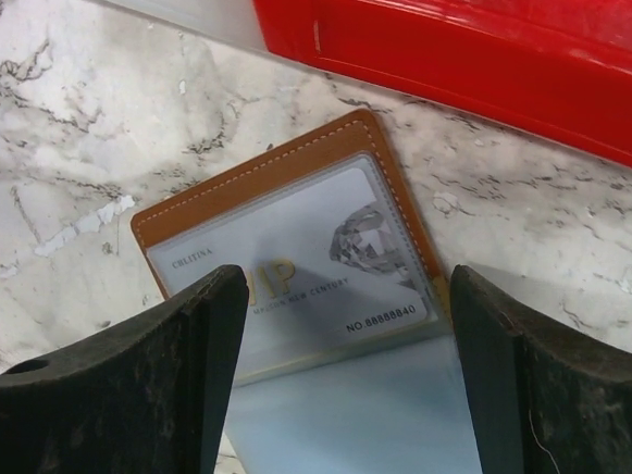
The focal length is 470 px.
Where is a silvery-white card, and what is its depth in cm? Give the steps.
Position in the image: (317, 242)
Endpoints: (257, 198), (325, 354)
Span in pixels = √((325 − 257)² + (354 − 198)²) = 170 px
Real span ≈ 5.9 cm
Distance from the camera = focal length × real span ÷ span in pixels = 470 × 5.9 ÷ 170 = 16.3 cm
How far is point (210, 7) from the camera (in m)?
0.115
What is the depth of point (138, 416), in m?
0.079
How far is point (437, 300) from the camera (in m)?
0.153
